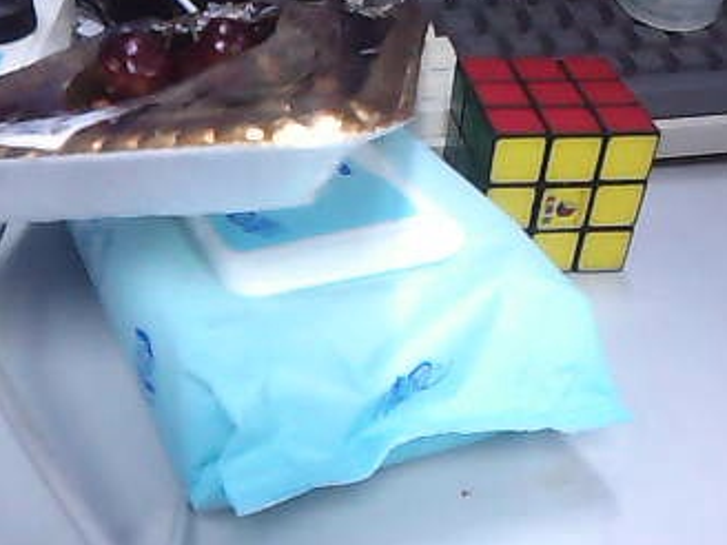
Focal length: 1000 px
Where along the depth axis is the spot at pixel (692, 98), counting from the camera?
40.5 centimeters
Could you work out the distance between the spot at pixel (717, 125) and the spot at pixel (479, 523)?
21.6 centimeters
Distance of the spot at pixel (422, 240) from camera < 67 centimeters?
yep
